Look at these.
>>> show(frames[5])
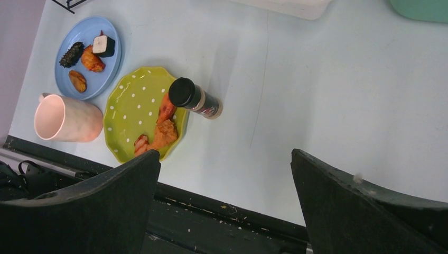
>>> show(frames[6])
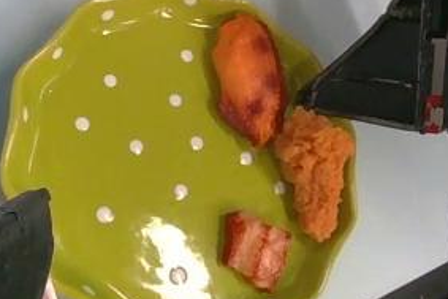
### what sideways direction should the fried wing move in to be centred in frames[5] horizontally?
right

